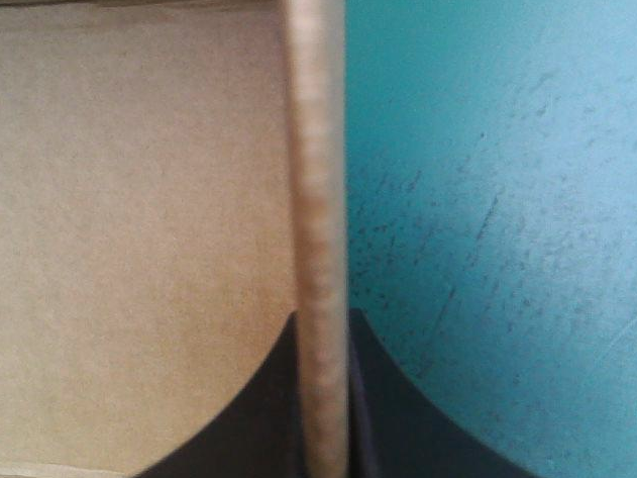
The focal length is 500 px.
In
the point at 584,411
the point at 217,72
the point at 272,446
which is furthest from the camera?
the point at 584,411

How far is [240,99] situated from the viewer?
157 mm

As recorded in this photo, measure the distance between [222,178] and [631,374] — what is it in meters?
0.214

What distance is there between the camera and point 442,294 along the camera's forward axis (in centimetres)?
28.5

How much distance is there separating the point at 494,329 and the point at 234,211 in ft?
0.560

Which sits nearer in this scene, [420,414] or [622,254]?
[420,414]

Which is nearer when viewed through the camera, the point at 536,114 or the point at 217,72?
the point at 217,72

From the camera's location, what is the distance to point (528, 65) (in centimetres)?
28.5

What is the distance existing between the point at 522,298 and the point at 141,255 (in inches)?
7.66

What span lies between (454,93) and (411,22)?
0.196 ft

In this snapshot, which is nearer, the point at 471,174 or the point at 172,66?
the point at 172,66

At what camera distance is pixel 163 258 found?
6.88 inches

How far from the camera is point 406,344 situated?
289 mm

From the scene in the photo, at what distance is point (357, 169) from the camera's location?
1.047 feet

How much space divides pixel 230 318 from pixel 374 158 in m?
0.173

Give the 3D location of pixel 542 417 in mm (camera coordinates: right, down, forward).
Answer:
(111, 89, 255)

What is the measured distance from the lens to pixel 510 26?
0.292m

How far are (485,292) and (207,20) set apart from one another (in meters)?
0.201

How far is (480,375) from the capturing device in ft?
0.887

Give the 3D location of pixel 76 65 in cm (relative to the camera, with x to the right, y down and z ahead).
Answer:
(-7.9, -5.7, 16.3)

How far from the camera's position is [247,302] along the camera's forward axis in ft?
0.571

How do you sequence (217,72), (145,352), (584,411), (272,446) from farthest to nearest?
(584,411) > (145,352) > (217,72) > (272,446)

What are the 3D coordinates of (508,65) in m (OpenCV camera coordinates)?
(0.111, -0.102, 0.290)
